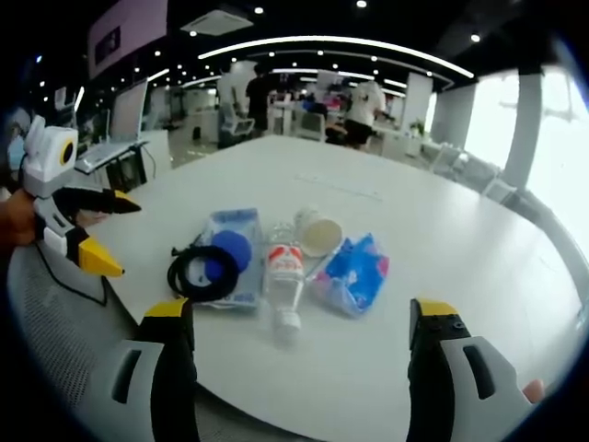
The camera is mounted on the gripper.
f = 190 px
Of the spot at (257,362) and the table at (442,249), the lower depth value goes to the spot at (257,362).
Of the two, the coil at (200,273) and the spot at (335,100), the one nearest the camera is the coil at (200,273).
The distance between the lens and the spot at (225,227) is 362 mm.
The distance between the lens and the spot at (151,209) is 400 mm.
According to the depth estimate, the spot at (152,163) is 1501 mm from the camera.
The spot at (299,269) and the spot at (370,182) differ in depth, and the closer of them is the spot at (299,269).
